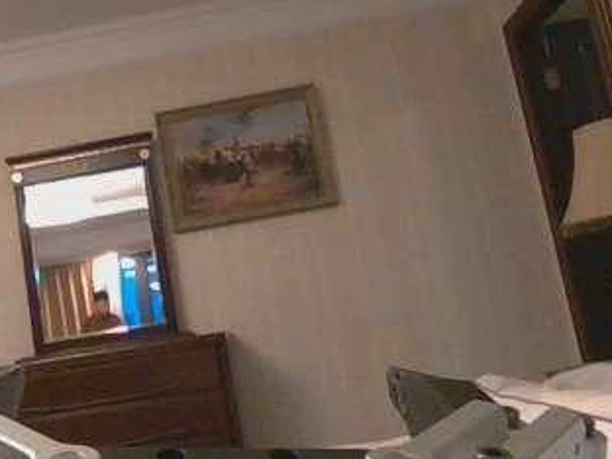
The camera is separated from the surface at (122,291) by 3.41 m.
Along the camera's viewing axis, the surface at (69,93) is 3.52 m out.
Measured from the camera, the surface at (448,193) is 3.58 m away.
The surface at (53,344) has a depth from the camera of 3.35 m.
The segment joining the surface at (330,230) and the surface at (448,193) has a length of 0.55 m.
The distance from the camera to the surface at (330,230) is 3.53 m.
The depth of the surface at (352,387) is 3.45 m.
